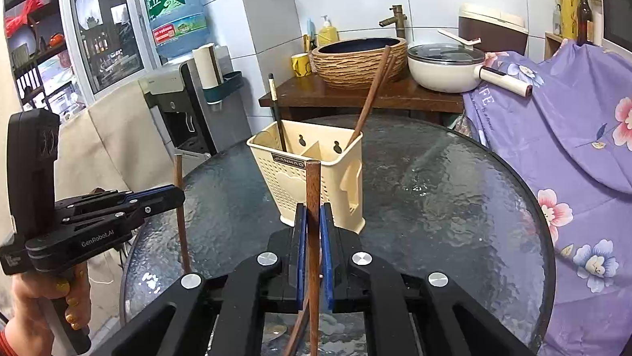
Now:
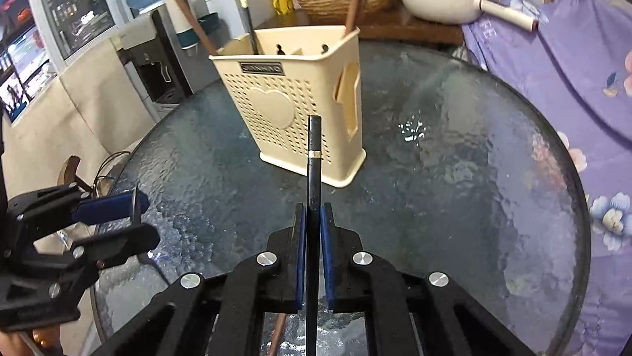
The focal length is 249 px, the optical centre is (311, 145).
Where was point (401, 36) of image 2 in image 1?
[406, 107]
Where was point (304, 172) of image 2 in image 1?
hidden
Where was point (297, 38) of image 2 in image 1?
[316, 132]
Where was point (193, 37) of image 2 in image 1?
[219, 94]
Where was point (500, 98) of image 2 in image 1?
[486, 169]
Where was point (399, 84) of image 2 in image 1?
[399, 159]
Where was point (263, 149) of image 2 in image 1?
[283, 214]
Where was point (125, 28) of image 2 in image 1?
[154, 74]
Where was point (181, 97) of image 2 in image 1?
[202, 147]
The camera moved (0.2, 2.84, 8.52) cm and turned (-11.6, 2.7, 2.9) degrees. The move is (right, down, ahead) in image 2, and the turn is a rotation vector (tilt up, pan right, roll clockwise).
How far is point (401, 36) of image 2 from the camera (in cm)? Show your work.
Same point in image 1: (406, 107)
Lens distortion: too large to triangulate
Depth ≈ 63.9 cm
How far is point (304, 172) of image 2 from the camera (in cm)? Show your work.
Same point in image 1: hidden, so can't triangulate
Depth ≈ 29.6 cm
